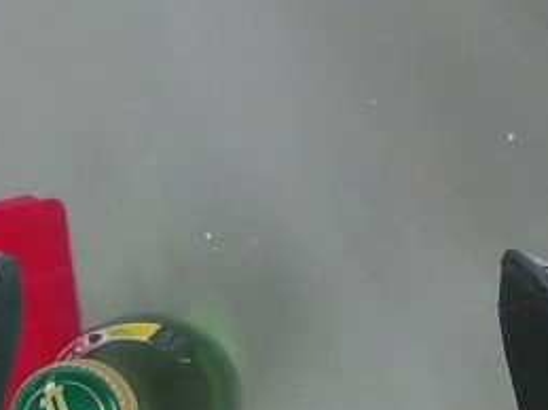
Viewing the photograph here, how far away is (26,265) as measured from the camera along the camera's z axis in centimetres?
37.3

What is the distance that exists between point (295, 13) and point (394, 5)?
0.160 ft

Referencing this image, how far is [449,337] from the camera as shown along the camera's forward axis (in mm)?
369

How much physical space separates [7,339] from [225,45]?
275 mm

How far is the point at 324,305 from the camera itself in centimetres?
37.1

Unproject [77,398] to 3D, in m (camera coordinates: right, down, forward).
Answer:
(-0.043, 0.042, 0.181)

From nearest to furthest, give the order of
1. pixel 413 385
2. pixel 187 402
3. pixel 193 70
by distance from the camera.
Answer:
pixel 187 402 → pixel 413 385 → pixel 193 70

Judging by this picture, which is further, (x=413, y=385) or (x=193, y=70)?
(x=193, y=70)

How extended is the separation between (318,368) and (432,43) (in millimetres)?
164

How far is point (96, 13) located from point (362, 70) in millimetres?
133

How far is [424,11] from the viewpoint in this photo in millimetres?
402

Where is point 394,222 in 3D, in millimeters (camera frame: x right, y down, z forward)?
(55, 8, 379)

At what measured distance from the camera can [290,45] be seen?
398 millimetres

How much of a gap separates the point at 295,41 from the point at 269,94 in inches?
1.17

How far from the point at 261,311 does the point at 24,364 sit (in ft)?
0.350

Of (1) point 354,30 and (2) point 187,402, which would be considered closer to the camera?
(2) point 187,402

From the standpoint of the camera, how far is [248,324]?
36.9 cm

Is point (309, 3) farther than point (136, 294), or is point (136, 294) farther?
point (309, 3)

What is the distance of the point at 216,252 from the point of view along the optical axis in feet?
1.233

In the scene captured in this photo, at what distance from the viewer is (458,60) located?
39.6cm

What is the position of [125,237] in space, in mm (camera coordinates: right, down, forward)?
(-68, 15, 377)

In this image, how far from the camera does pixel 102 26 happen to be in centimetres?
39.9

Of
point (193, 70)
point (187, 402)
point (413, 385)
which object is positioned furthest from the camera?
point (193, 70)
